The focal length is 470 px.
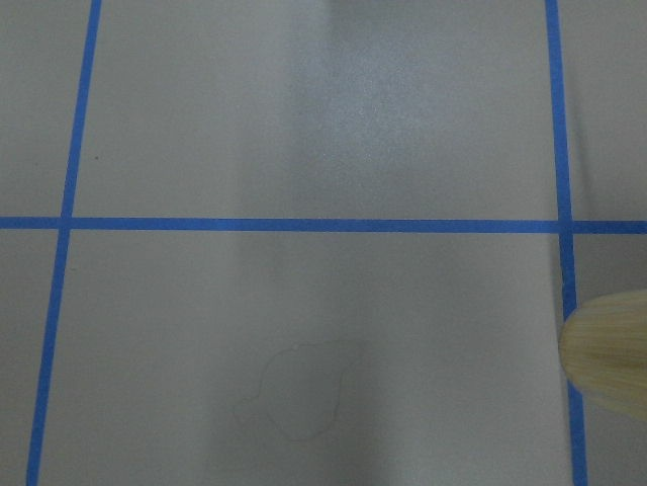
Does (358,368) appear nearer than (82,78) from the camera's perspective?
Yes

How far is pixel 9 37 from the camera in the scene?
1.396ft

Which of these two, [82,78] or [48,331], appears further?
[82,78]

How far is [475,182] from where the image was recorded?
0.365 metres

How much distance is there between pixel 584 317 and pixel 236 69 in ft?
1.084

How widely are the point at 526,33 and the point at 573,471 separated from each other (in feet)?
1.098

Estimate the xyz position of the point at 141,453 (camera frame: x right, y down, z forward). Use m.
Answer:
(-0.138, 0.159, 0.352)

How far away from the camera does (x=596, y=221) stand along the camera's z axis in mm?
352

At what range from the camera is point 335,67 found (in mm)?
392

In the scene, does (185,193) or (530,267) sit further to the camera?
(185,193)

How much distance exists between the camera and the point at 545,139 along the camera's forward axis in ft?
1.200

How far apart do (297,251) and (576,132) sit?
0.778ft

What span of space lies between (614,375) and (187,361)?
0.287 m

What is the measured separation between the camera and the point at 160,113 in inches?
15.70

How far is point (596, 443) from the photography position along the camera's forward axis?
326mm

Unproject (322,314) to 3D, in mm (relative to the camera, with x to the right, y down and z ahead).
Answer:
(-1, 56, 358)

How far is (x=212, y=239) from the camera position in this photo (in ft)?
1.233

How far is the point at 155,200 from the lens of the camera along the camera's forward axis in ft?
1.265

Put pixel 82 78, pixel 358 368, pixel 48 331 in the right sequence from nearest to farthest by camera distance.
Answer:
pixel 358 368 < pixel 48 331 < pixel 82 78

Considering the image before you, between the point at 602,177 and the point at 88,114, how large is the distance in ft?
1.390

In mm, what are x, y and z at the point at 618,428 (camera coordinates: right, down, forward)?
(206, 131, 326)

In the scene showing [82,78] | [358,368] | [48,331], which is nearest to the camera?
[358,368]

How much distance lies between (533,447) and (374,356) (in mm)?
126
